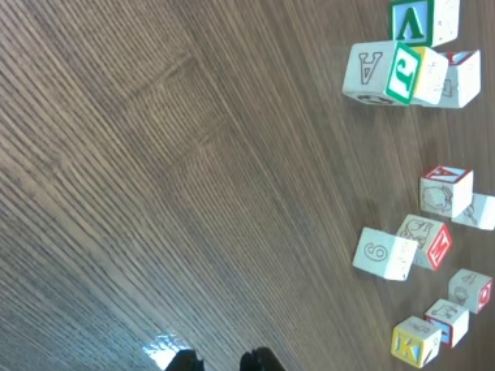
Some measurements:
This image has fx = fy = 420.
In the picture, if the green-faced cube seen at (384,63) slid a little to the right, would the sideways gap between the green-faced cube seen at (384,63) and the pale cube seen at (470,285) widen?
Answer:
no
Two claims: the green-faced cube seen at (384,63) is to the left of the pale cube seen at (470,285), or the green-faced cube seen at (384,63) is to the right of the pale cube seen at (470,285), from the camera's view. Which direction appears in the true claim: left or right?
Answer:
left
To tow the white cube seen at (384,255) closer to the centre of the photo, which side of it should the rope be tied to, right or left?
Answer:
left
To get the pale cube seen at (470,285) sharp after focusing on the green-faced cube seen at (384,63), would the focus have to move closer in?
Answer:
no
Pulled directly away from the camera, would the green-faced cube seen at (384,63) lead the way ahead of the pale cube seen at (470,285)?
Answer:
no
